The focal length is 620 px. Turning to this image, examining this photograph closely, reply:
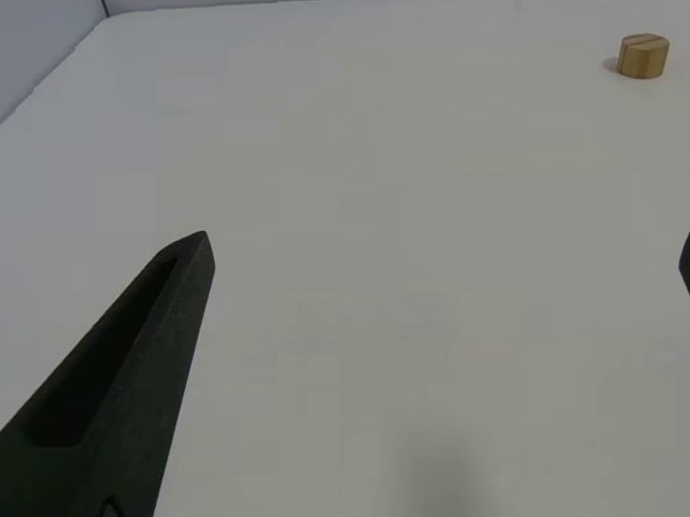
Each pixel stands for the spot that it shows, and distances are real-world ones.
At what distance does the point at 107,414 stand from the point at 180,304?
29 millimetres

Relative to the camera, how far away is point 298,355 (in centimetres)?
26.6

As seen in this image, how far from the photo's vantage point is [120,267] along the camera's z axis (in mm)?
326

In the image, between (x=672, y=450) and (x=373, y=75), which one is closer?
(x=672, y=450)

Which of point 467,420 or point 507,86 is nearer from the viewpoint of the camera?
point 467,420

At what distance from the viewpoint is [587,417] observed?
0.22m

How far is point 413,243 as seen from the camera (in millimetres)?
313

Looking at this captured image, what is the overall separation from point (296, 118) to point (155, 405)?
35.6 centimetres

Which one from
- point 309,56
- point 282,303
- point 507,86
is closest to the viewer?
point 282,303

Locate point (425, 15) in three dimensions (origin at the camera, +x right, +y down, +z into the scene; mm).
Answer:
(73, -219, 556)

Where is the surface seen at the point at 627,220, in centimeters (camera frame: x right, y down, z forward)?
(14.7, -2.0, 30.7)

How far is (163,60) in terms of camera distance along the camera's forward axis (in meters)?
0.53

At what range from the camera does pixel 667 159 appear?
0.34m

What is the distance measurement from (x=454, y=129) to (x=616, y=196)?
0.12 meters

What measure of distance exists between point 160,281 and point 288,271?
0.20m

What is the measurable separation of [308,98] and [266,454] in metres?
0.29

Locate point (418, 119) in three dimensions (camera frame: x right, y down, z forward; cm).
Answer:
(5.0, -9.2, 41.1)

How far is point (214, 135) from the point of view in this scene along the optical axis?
42.3cm

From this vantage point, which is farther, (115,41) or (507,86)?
(115,41)

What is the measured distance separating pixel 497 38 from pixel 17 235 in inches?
14.91

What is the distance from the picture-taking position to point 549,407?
0.23m

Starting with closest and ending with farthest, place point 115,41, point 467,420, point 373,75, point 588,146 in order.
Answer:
point 467,420 → point 588,146 → point 373,75 → point 115,41

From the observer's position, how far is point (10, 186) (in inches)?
15.74
